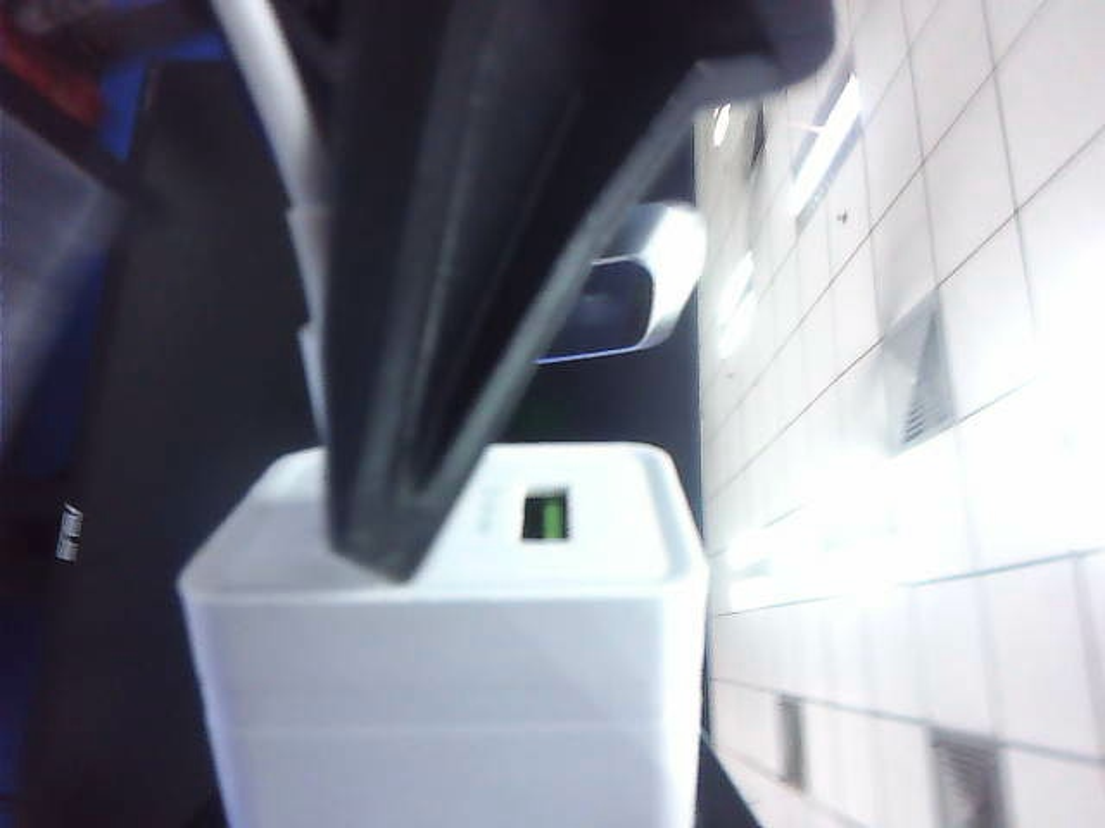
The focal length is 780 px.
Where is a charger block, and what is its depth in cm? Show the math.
Position in the image: (449, 689)
Edges: (189, 635), (703, 635)
Apparent size = 703 - 189 = 514 px
Real size ≈ 4.7 cm
Depth = focal length · real size / apparent size = 780 · 4.7 / 514 = 7.1 cm
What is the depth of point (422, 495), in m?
0.075
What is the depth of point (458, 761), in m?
0.075
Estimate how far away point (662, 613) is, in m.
0.072
